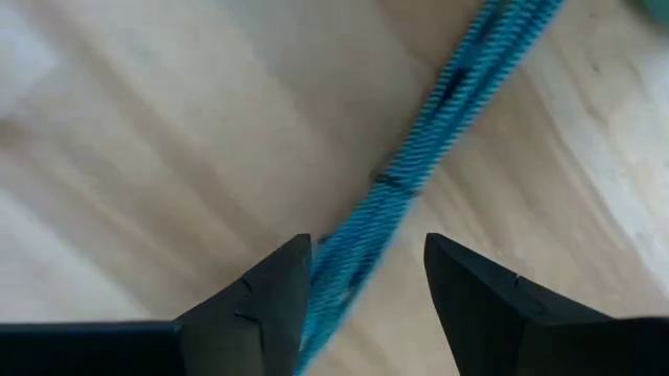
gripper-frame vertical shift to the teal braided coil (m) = 0.069 up
